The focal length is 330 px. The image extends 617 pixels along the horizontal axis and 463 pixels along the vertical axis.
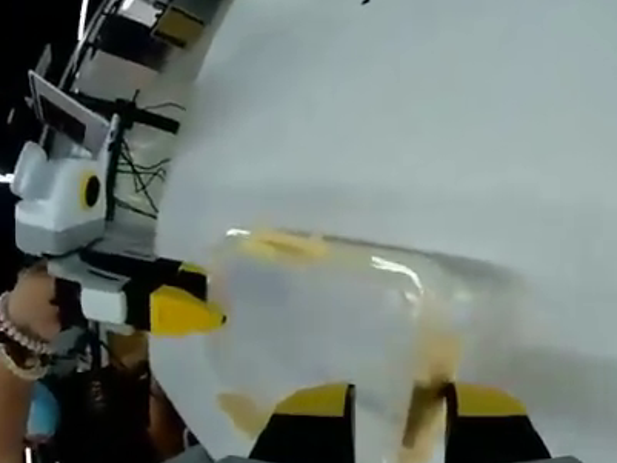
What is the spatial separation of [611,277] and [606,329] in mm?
27

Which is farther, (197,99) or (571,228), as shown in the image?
(197,99)

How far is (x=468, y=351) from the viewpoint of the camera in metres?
0.158

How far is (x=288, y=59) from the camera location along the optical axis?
35.9 cm

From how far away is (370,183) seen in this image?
0.230 m

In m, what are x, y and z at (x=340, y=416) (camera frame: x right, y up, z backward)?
(0.007, -0.054, -0.084)

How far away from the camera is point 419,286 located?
0.613 ft

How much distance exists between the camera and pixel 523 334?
0.136m

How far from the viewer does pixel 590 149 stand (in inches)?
4.72

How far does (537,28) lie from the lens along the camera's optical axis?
146mm

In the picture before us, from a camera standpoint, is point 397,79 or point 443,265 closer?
point 443,265

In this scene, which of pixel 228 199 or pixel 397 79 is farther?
pixel 228 199

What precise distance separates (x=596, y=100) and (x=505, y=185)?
0.257ft

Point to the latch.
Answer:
(422,409)

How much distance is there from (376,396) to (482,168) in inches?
6.44

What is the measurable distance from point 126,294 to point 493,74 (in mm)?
268

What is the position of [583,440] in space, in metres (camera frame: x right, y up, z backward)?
(0.134, -0.112, -0.096)

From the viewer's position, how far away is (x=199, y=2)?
156.26 inches
